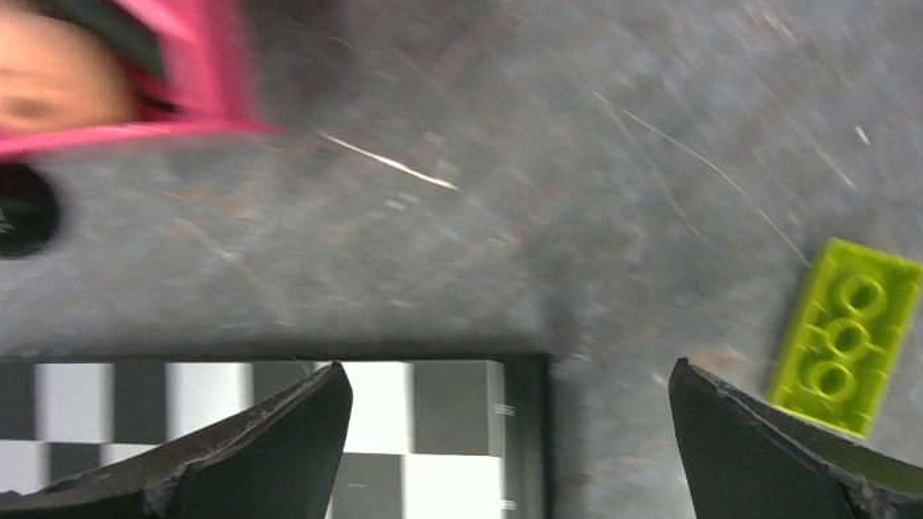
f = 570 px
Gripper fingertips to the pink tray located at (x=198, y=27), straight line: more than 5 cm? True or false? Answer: True.
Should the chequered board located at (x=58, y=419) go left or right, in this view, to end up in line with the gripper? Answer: Right.
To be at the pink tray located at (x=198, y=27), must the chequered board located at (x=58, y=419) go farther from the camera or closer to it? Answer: Closer.
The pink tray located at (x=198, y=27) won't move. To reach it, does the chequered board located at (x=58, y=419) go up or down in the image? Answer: Up.
